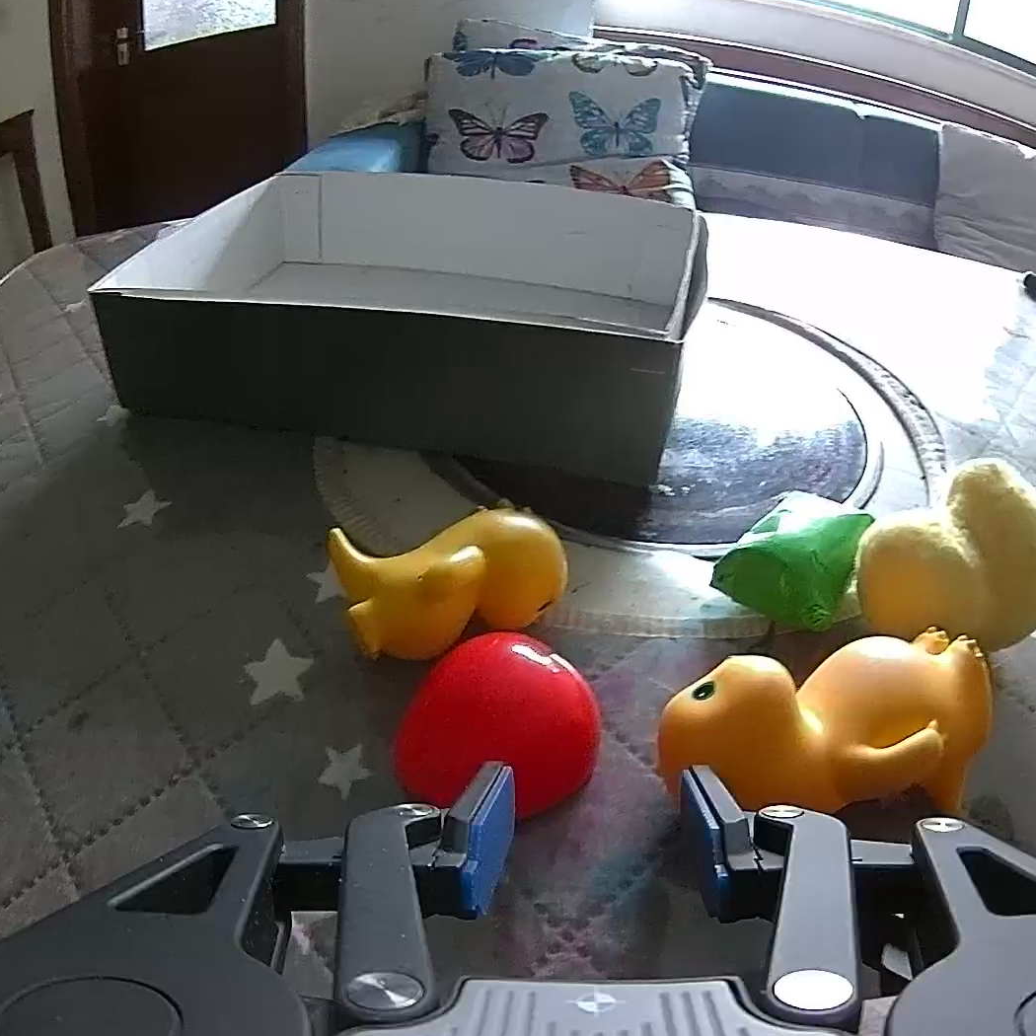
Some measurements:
If I push the plush yellow chick from its left side, will it move away from the centre or toward the centre of the photo?
[A] away from the centre
[B] toward the centre

A

Between the claim that the plush yellow chick is further left than the green toy near (790, 566) and the claim that the green toy near (790, 566) is further left than the plush yellow chick, which is correct, the second claim or the first claim?
[A] the first claim
[B] the second claim

B

Suppose a haze effect is added that grows stronger toward the top of the picture; which of the green toy near (790, 566) or the large orange duck near (840, 724) looks hazier?
[A] the green toy
[B] the large orange duck

A

Would it be wrong to deny that the large orange duck near (840, 724) is to the right of the red toy near (501, 724), from the camera's perspective?
[A] yes
[B] no

A

To shove the green toy near (790, 566) toward the middle of the image, which side of it do you press on, right or left?
[A] left
[B] right

B

